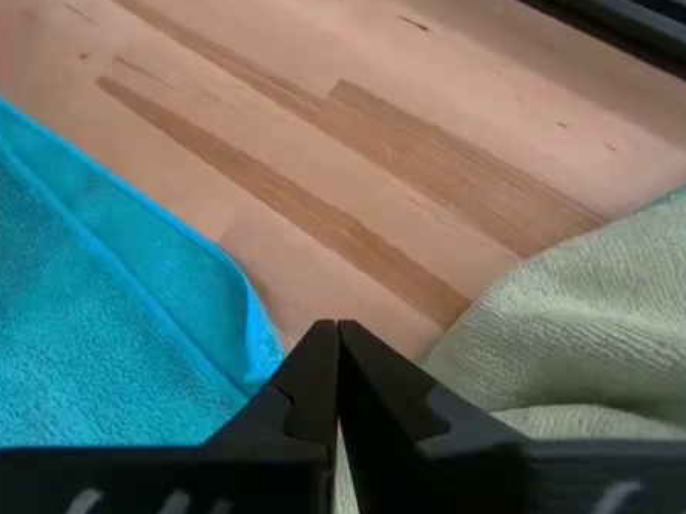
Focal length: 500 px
The distance between the lens and the point at <471, 425> is 6.3cm.
Relative to the camera, the point at <86, 215> sits at a depth of 25.0cm.
The distance from the point at <608, 25> to the point at <676, 123> is 5.1cm.
As the crow flies, the point at <405, 28> to the point at <195, 100> is 11.0cm.
